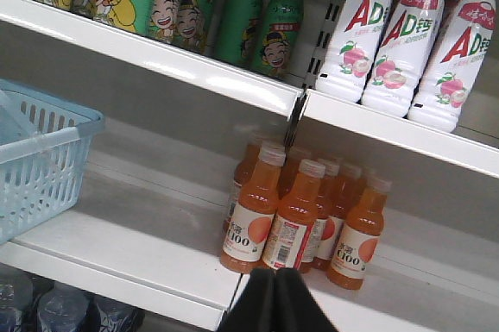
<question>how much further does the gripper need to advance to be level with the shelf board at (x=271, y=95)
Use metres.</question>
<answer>0.383 metres</answer>
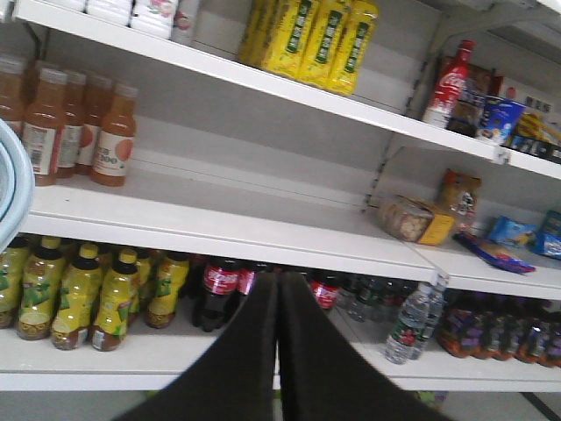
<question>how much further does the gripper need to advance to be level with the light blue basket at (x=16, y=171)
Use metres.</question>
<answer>0.135 metres</answer>
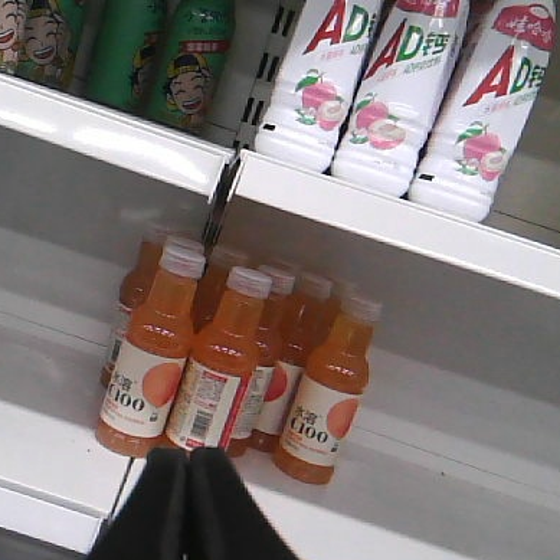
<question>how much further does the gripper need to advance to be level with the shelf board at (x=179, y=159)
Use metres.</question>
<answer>0.385 metres</answer>
